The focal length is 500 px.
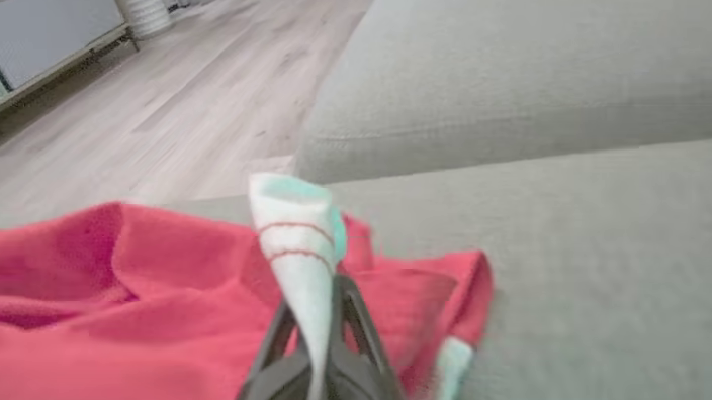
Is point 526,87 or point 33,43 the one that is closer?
point 526,87

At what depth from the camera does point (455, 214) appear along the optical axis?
25.2 cm

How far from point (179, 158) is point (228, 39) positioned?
4.075 ft

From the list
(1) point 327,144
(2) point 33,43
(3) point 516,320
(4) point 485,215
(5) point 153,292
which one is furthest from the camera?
(2) point 33,43

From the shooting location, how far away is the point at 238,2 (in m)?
3.259

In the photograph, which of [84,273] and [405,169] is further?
[405,169]

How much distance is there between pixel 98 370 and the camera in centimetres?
12.7

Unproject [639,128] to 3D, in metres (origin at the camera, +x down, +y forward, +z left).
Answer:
(-0.052, 0.391, -0.210)

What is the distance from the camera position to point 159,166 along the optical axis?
1.382m

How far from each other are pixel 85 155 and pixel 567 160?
169.8 centimetres

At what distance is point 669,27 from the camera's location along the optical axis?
1.400 ft

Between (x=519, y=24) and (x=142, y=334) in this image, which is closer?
(x=142, y=334)

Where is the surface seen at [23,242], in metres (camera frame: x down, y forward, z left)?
(0.018, 0.206, 0.145)

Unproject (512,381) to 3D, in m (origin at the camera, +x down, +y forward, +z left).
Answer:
(0.058, 0.157, -0.049)

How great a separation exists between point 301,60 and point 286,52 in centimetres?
16.4

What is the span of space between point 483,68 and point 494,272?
0.974ft

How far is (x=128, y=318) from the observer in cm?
15.7

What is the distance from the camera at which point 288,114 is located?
145.8cm

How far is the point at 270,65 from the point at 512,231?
5.903ft

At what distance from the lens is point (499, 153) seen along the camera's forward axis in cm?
42.3

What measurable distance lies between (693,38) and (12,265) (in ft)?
1.576

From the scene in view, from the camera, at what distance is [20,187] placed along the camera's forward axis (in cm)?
154.1

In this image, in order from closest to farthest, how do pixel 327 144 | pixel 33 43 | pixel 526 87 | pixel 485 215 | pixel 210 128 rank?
pixel 485 215 → pixel 526 87 → pixel 327 144 → pixel 210 128 → pixel 33 43
